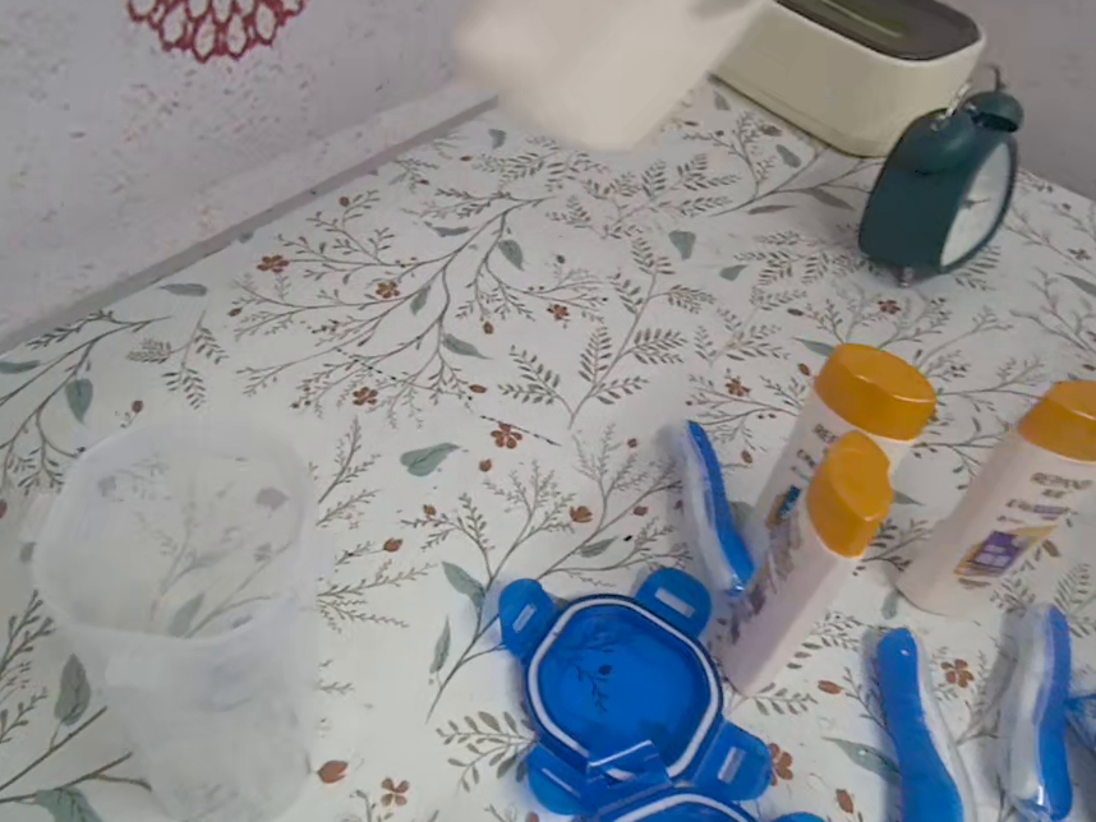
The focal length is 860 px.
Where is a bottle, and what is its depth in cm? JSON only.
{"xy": [1081, 429], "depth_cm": 32.5}
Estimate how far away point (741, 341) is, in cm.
52.1
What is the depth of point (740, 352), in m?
0.514
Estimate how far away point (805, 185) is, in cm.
63.0
